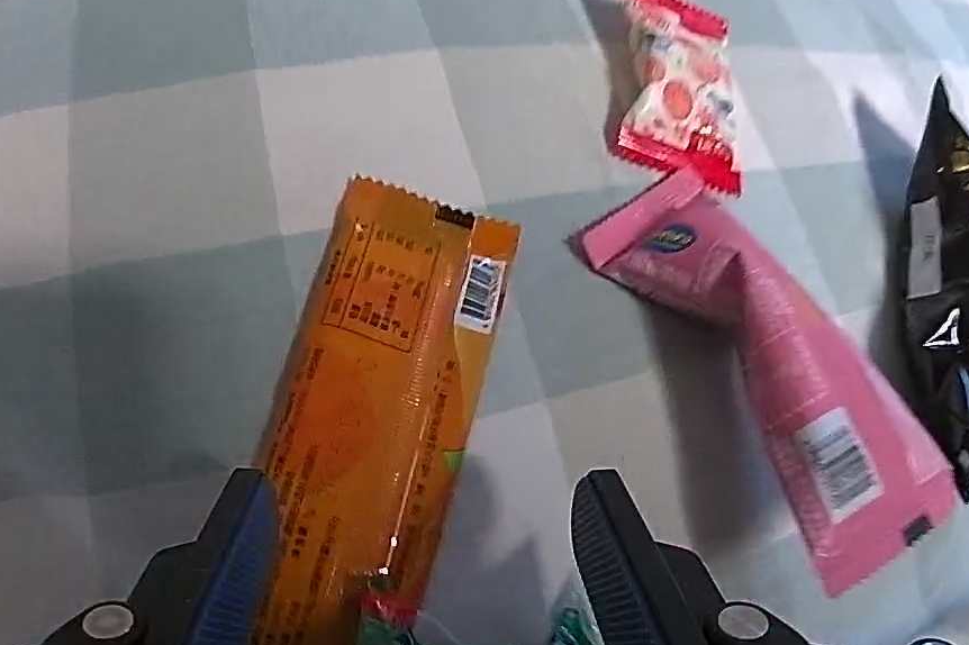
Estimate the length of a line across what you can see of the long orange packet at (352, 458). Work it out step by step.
True size ≈ 4.4 cm
Edges: (263, 435), (454, 486)
Size in pixels = sqrt((454 - 263)^2 + (486 - 435)^2) = 198 px
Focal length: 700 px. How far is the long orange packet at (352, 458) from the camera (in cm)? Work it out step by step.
Depth = focal length * true size / size in pixels = 700 * 4.4 / 198 = 15.6 cm
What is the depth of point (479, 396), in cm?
16.0
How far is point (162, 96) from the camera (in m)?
0.18
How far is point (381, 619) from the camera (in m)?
0.13
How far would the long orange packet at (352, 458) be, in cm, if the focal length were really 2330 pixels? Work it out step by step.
Depth = focal length * true size / size in pixels = 2330 * 4.4 / 198 = 51.8 cm
